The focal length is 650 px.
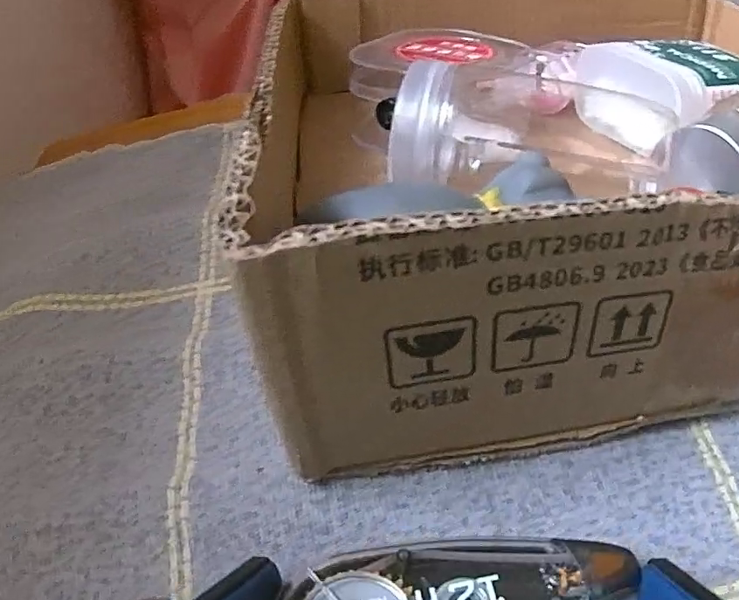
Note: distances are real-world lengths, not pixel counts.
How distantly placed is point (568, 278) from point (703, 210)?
0.111 ft

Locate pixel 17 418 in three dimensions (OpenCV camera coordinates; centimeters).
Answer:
(-12.3, 3.5, 20.0)

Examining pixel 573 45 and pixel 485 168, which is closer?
pixel 485 168

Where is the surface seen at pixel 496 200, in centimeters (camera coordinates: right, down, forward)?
(3.4, -2.8, 17.3)

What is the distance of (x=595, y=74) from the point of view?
279 mm

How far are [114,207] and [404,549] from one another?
23.6 centimetres

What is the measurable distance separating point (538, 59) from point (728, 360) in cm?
19.4

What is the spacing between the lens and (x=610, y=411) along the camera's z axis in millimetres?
165

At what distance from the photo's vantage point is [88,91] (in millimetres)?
585

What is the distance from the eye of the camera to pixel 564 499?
16.1 centimetres

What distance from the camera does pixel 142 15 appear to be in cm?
67.7

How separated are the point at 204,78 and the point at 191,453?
1.993ft

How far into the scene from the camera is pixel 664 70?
25.0cm

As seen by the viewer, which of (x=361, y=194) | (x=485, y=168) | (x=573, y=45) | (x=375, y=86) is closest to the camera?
(x=361, y=194)

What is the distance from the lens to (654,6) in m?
0.326

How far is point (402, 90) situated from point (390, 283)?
95 millimetres

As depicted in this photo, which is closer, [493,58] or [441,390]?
[441,390]

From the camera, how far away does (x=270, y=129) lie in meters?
0.187

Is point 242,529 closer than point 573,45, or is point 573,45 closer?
point 242,529

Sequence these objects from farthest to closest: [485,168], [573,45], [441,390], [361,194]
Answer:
[573,45] > [485,168] > [361,194] > [441,390]

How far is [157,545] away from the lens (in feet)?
0.528

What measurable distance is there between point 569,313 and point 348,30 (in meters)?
0.243

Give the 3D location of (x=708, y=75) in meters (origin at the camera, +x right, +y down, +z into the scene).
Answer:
(0.143, -0.105, 0.246)
